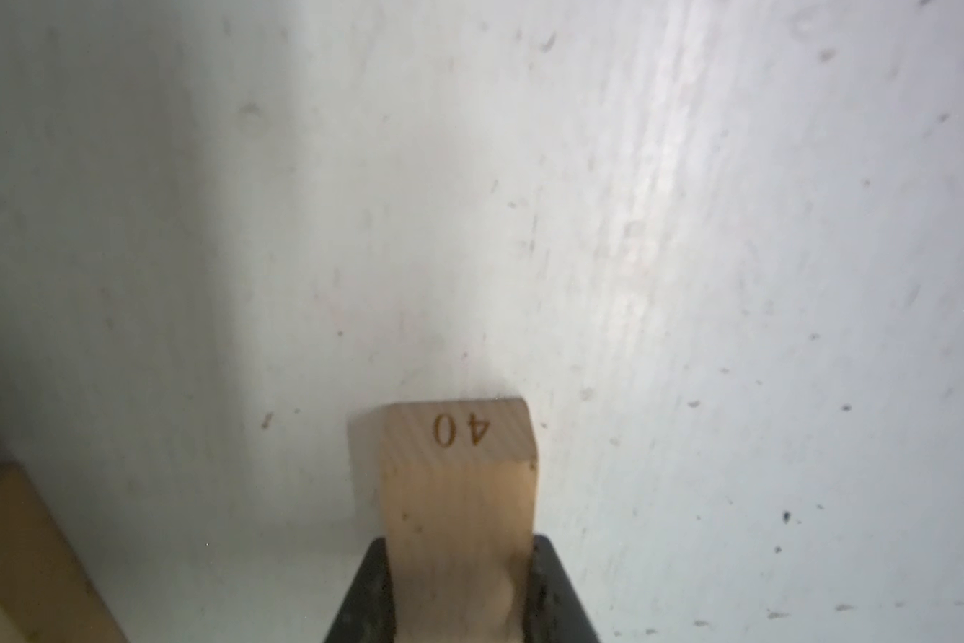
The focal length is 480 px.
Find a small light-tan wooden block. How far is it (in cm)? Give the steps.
Location: (458, 449)
Endpoints: (389, 562), (528, 562)
Span in pixels = 528 - 389 = 139 px
Actual span: about 2.3 cm
Distance = focal length * actual span / span in pixels = 480 * 2.3 / 139 = 7.9 cm
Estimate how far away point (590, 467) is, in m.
0.087
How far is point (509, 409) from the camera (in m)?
0.078
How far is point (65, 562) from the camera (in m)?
0.088
